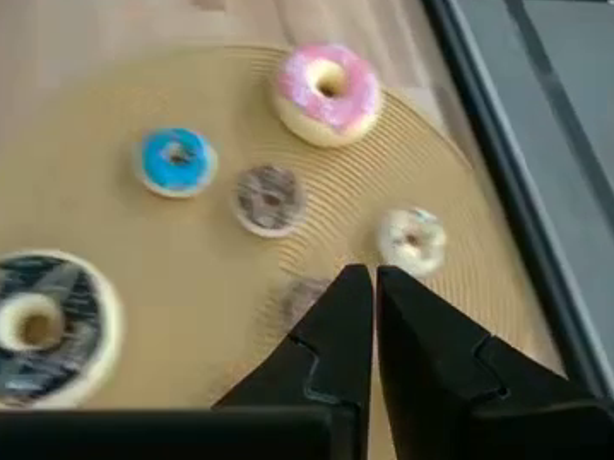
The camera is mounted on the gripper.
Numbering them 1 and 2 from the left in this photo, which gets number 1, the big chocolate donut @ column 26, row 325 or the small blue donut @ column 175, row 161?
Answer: the big chocolate donut
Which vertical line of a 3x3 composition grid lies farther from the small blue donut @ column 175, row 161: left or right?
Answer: right
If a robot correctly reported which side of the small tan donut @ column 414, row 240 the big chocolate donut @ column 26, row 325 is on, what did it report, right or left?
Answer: left
